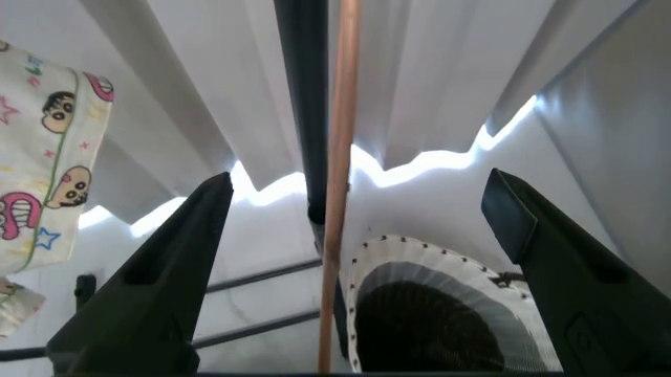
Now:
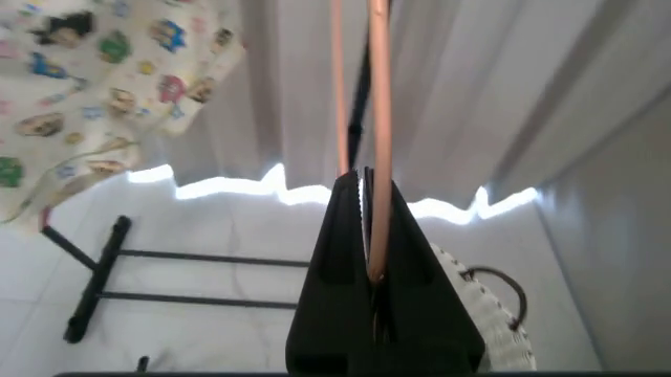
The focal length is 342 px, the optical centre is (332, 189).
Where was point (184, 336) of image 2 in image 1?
out of view
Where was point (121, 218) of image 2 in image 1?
[81, 278]
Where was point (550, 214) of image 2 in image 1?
[556, 119]
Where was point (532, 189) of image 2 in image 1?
[532, 98]
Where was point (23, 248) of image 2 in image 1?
out of view
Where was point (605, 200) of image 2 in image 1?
[624, 101]
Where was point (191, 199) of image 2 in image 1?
[152, 230]
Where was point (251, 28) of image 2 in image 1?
[121, 25]
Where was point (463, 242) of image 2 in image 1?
[468, 185]
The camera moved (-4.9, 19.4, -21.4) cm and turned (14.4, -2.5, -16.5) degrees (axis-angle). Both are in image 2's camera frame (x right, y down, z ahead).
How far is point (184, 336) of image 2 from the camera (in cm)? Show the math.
In image 1: out of view, so can't triangulate
Depth ≈ 100.4 cm
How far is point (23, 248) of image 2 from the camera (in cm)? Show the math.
In image 1: out of view, so can't triangulate
Depth ≈ 109.8 cm
